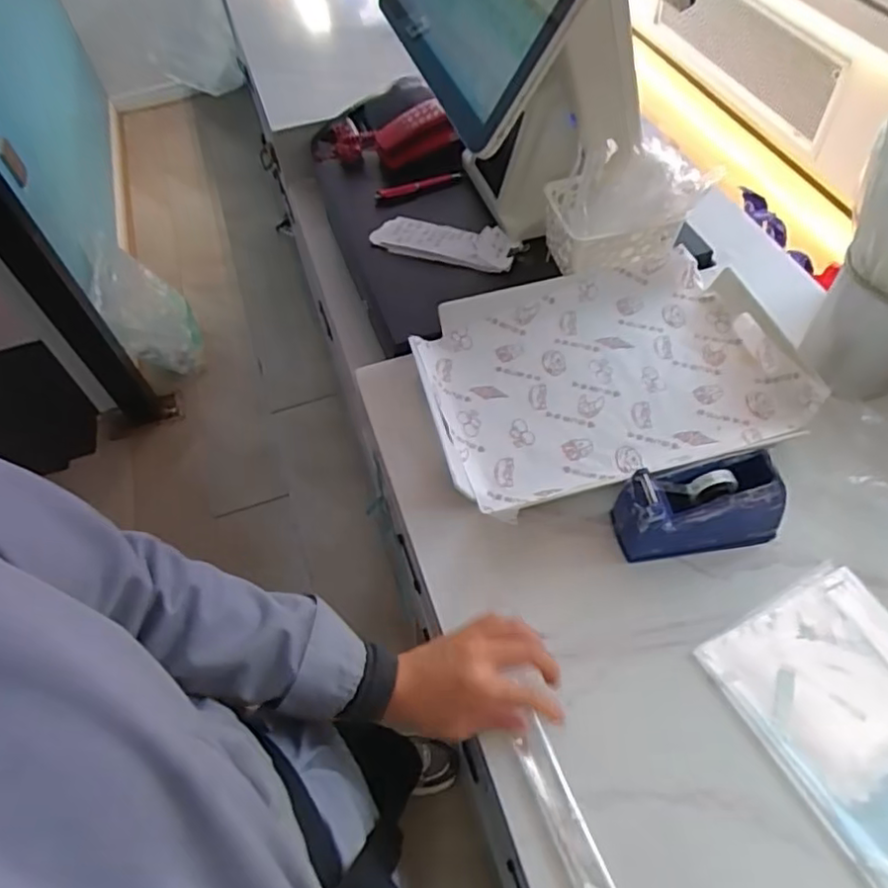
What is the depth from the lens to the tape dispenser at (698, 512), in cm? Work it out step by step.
Edges: (611, 523), (787, 493)
Real size parallel to the image plane ~ 15.8 cm
Size in the image = sqrt((787 - 611)**2 + (523 - 493)**2) = 179 px
Focal length ~ 630 px
Depth = focal length * real size / size in the image = 630 * 15.8 / 179 = 55.6 cm
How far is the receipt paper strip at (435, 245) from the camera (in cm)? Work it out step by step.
Edges: (368, 237), (516, 251)
Real size parallel to the image plane ~ 19.1 cm
Size in the image = sqrt((516 - 368)**2 + (251 - 237)**2) = 149 px
Depth = focal length * real size / size in the image = 630 * 19.1 / 149 = 80.8 cm
